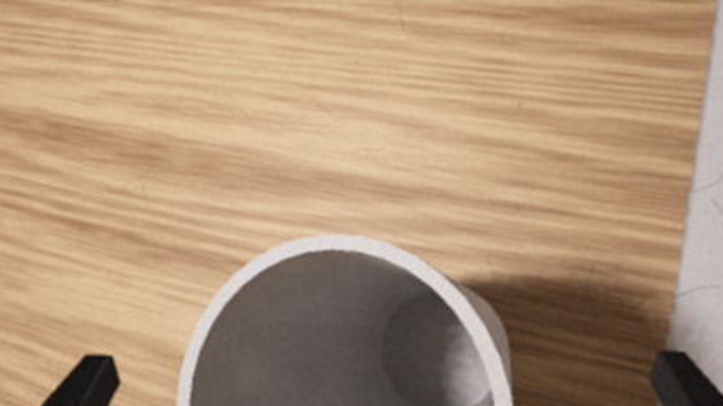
Which of the spot at (109,220) and the cup at (345,382) is at the greater distance from the camera? That would be the spot at (109,220).
Which of the spot at (602,206) and the spot at (134,301) is at the greater distance from the camera? That would be the spot at (134,301).
Which of the spot at (150,152) and the spot at (2,27) is at the greater distance from the camera? That would be the spot at (2,27).
Estimate the distance between the camera and the spot at (245,183). Report lengths in centimetres. Somewhere near 24.4 centimetres.
